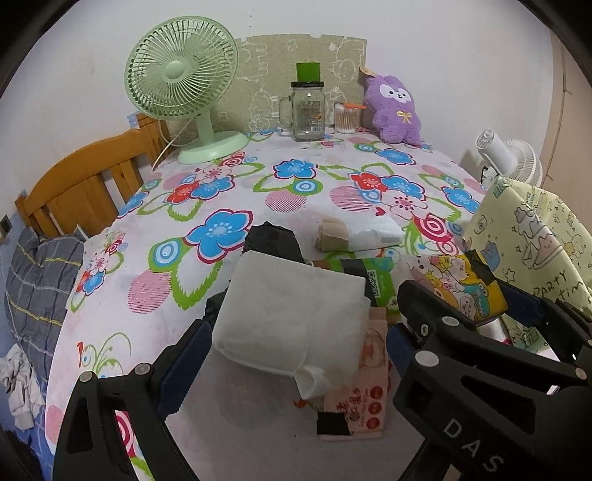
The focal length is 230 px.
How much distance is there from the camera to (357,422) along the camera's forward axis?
0.368ft

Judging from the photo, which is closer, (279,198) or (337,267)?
(337,267)

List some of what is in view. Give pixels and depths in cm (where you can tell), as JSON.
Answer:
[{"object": "white soft tissue pack", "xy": [288, 311], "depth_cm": 12.7}, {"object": "flowered tablecloth", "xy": [229, 192], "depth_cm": 31.5}, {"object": "wooden headboard", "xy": [81, 185]}, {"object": "green pack", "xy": [369, 281]}, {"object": "pink pack", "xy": [358, 392], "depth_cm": 12.1}]

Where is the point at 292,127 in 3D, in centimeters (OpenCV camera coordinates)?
(-1.3, -29.2, 44.5)

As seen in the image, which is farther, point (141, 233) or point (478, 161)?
point (478, 161)

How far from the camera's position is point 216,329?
0.408ft

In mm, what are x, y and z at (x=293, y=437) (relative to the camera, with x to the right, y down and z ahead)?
(-3, 114, 113)

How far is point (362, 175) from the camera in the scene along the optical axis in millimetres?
337

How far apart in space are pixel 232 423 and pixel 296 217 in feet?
0.716

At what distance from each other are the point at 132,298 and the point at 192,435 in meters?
0.151

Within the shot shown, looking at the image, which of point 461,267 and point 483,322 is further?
point 461,267

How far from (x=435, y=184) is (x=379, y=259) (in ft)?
0.847

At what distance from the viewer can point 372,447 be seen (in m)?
0.103

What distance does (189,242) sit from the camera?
0.242 meters

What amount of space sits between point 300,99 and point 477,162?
785 mm

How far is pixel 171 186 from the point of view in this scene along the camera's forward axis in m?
0.353

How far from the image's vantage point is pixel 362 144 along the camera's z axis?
1.473 ft

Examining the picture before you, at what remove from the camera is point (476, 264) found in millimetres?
116
